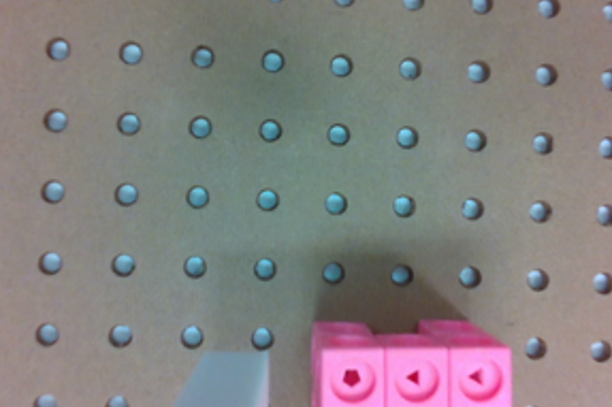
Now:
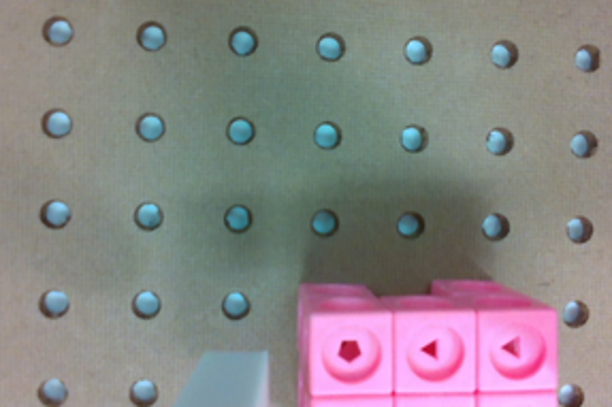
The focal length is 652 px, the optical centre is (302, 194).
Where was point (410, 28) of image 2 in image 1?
[401, 120]
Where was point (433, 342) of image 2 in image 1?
[416, 371]
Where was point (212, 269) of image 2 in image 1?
[244, 309]
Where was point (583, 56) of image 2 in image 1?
[540, 140]
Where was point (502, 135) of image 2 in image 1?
[474, 203]
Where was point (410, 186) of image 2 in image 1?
[401, 244]
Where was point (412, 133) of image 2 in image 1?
[403, 201]
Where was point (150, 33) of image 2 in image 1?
[199, 123]
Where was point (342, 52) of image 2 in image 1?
[347, 138]
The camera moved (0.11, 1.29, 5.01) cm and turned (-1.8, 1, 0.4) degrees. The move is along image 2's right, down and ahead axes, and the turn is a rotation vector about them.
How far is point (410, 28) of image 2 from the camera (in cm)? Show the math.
In image 1: (401, 120)
Lens distortion: small
With the camera's turn undone = (401, 120) rotated by (1.8, -1, -0.4) degrees = (389, 99)
Parallax in y = 99 - 28 = 71 px
Pixels from centre = 99 - 194 = -95 px
Depth = (focal length * move down - pixels from centre * move ahead) / parallax = (652 * 1.29 - (-95) * 5.01) / 71 = (841.08 - (-475.95)) / 71 = 1317.03 / 71 = 18.5 cm
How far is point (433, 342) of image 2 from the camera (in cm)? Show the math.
In image 1: (416, 371)
Lens distortion: small
With the camera's turn undone = (416, 371) rotated by (1.8, -1, -0.4) degrees = (405, 348)
Parallax in x = 405 - 433 = -28 px
Pixels from centre = 405 - 302 = 103 px
Depth = (focal length * move right - pixels from centre * move ahead) / parallax = (652 * 0.11 - 103 * 5.01) / (-28) = (71.72 - 516.03) / (-28) = -444.31 / (-28) = 15.9 cm
